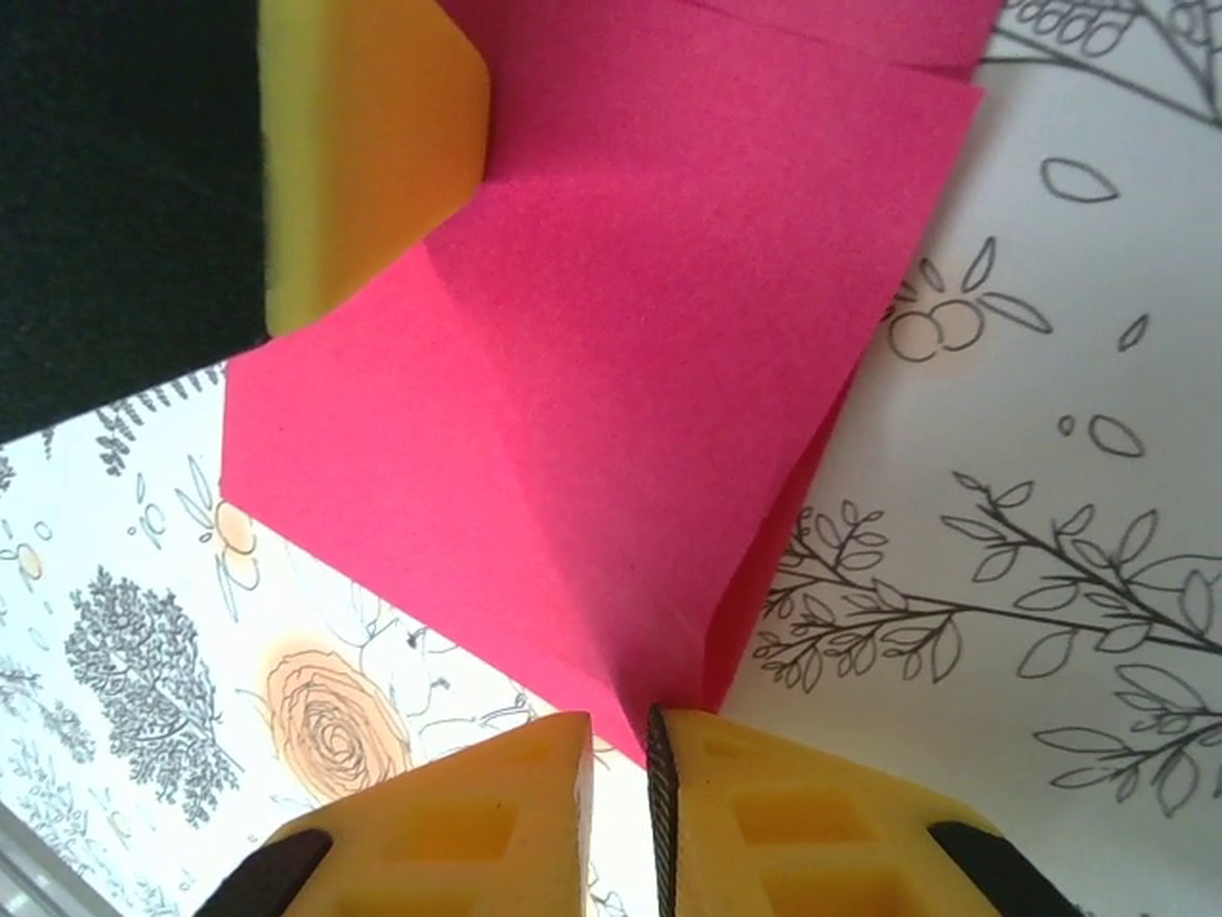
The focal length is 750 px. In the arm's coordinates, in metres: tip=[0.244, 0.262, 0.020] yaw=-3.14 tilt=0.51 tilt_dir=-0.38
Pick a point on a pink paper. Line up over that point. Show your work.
Pink paper: pixel (545, 434)
Going straight down, the gripper lands at: (653, 708)
Offset right in the image ≈ -0.015 m
Offset up in the image ≈ 0.037 m
Image right, in the arm's axes = (cos(yaw), sin(yaw)) = (cos(-3.14), sin(-3.14)) = (-1.000, -0.002)
Image up, in the arm's axes = (-sin(yaw), cos(yaw)) = (0.002, -1.000)
Move = offset right × image right + offset up × image up = -0.015 × (-1.000, -0.002) + 0.037 × (0.002, -1.000) = (0.015, -0.037) m
New position = tip + move = (0.244, 0.262) + (0.015, -0.037) = (0.259, 0.225) m
Length of the move = √(0.015² + (-0.037)²) = 0.040 m
Lined up before the move (within 0.02 m)? 0.040 ≥ 0.02, so no
